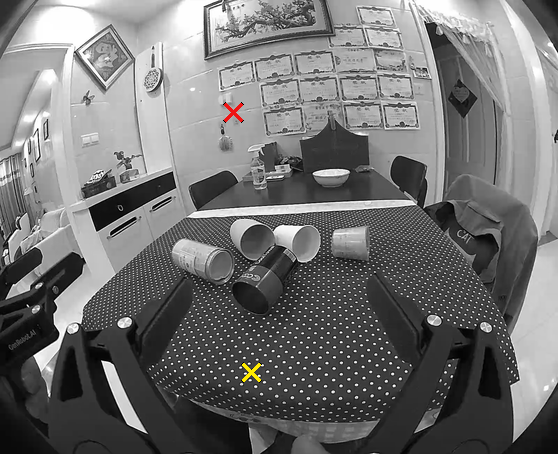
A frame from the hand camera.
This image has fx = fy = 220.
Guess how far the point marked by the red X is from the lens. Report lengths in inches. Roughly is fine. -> 56in.
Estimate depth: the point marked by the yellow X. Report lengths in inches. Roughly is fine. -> 8in.
